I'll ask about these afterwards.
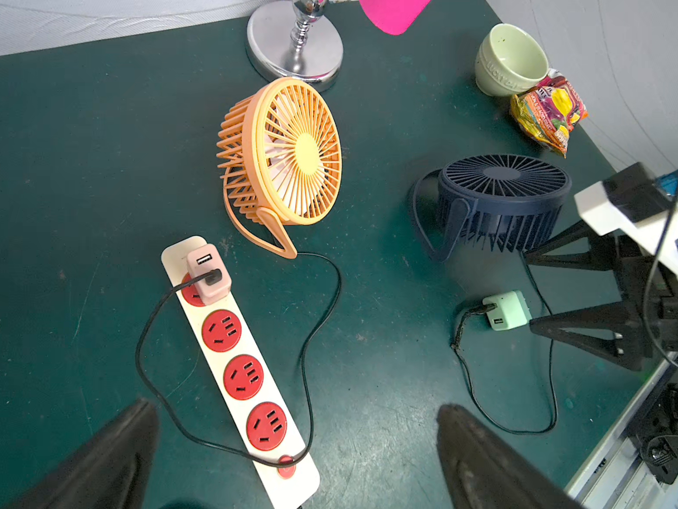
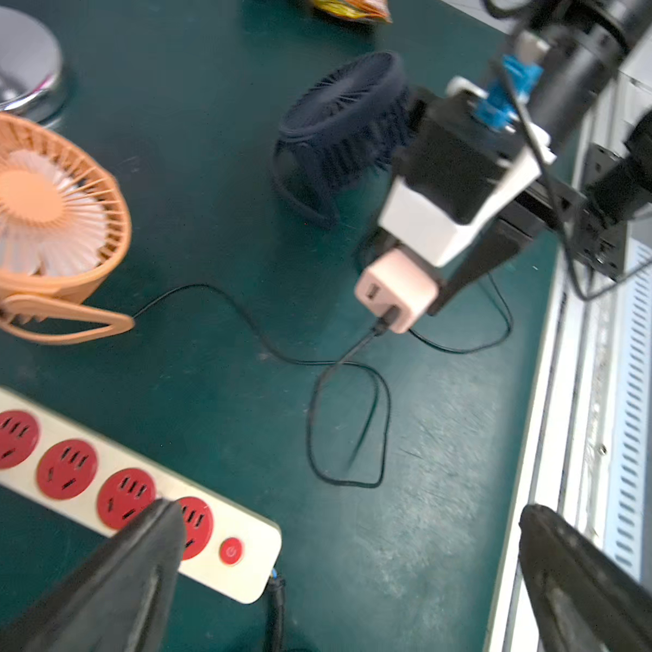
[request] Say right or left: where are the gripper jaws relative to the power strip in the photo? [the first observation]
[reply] right
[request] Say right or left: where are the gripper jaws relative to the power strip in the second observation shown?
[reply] right
